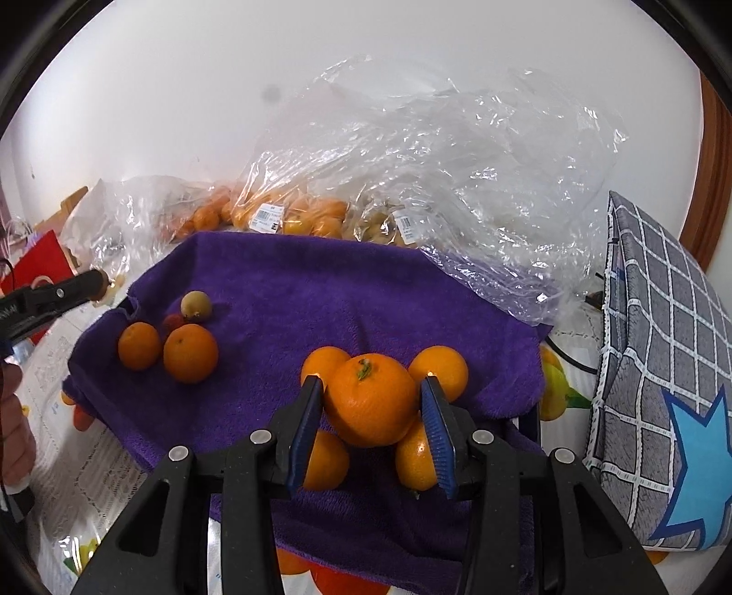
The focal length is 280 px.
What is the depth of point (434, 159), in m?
0.235
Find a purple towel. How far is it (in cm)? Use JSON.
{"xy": [286, 296], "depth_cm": 23.3}
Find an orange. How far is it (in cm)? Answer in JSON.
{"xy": [372, 403], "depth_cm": 10.2}
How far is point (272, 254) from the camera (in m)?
0.250
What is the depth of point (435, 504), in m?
0.108
